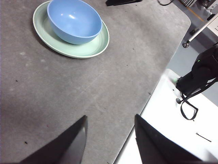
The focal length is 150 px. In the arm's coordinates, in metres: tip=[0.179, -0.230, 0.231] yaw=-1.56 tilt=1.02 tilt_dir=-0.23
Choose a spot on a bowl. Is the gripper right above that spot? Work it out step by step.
Bowl: at (74, 21)
Going straight down, the gripper lands at: (71, 161)
Offset right in the picture ≈ -0.047 m
Offset up in the picture ≈ 0.349 m
Picture right, in the arm's axes = (cos(yaw), sin(yaw)) = (cos(-1.56), sin(-1.56)) = (0.011, -1.000)
Picture up, in the arm's axes = (-sin(yaw), cos(yaw)) = (1.000, 0.011)
Move = offset right × picture right + offset up × picture up = -0.047 × (0.011, -1.000) + 0.349 × (1.000, 0.011) = (0.348, 0.051) m
Target = tip + move = (0.179, -0.230) + (0.348, 0.051) = (0.527, -0.179) m
Distance to move = √(0.348² + 0.051²) = 0.352 m
Lined up (within 0.02 m)? 0.352 ≥ 0.02, so no
